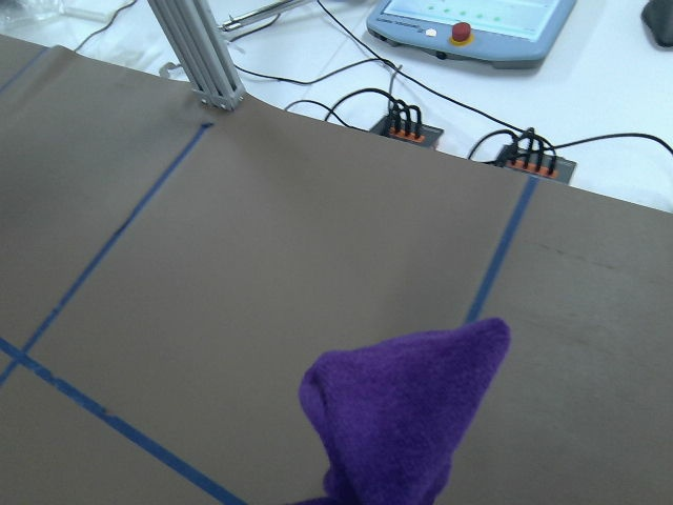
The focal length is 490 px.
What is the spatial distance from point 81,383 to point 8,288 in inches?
6.75

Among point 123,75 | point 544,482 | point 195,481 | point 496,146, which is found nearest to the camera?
point 544,482

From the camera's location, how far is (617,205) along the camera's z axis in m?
0.470

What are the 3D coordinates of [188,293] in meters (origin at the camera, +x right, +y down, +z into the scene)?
(-0.155, 0.044, 0.507)

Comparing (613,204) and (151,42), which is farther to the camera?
(151,42)

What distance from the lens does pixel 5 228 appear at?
606mm

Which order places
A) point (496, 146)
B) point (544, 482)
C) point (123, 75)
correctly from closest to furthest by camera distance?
point (544, 482) → point (496, 146) → point (123, 75)

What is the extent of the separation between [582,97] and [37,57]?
0.857 metres

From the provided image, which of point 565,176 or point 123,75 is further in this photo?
point 123,75

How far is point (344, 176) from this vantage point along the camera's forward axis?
0.551 meters

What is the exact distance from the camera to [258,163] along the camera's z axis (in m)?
0.586

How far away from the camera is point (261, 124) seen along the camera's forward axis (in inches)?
24.43

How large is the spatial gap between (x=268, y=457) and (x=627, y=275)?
0.351 m

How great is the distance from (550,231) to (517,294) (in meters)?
0.075

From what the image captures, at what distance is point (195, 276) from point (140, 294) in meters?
0.061

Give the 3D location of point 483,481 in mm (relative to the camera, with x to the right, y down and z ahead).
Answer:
(110, 175, 369)

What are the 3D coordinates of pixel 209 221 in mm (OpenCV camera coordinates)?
(-145, -33, 552)

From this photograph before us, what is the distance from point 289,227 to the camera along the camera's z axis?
528 mm

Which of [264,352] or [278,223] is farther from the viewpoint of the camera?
[278,223]

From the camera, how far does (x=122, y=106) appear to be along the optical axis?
694 mm

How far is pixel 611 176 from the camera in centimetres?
59.3

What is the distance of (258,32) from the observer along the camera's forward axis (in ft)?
2.989

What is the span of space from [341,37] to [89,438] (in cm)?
72.4
